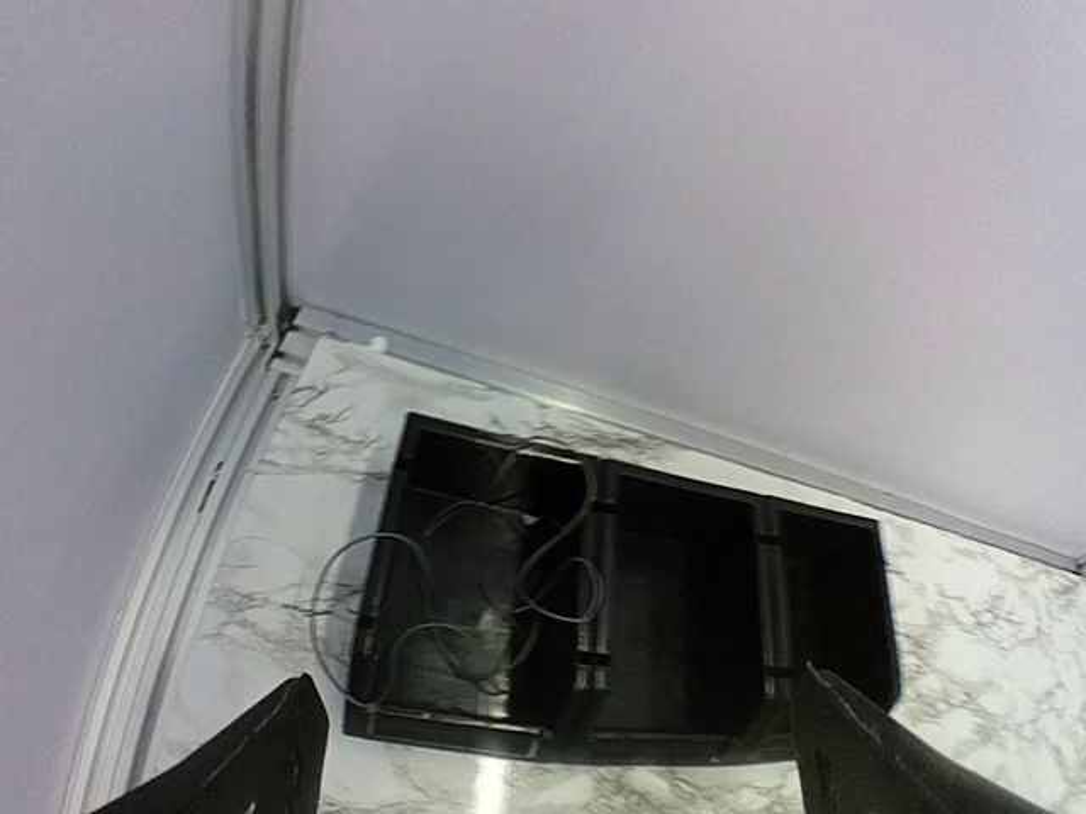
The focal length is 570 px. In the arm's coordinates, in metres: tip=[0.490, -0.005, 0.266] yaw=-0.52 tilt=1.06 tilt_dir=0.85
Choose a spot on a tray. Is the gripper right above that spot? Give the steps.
Tray: at (767, 594)
Going straight down, the gripper lands at: (422, 741)
Gap right in the picture ≈ 0.201 m
Gap up in the picture ≈ 0.086 m
Picture right, in the arm's axes = (cos(yaw), sin(yaw)) = (cos(-0.52), sin(-0.52)) = (0.868, -0.497)
Picture up, in the arm's axes = (-sin(yaw), cos(yaw)) = (0.497, 0.868)
Move = gap right × picture right + gap up × picture up = 0.201 × (0.868, -0.497) + 0.086 × (0.497, 0.868) = (0.217, -0.025) m
Goal = tip + move = (0.490, -0.005) + (0.217, -0.025) = (0.707, -0.030) m
Distance to move = √(0.217² + (-0.025)²) = 0.218 m
Lined up (within 0.02 m)? 0.218 ≥ 0.02, so no
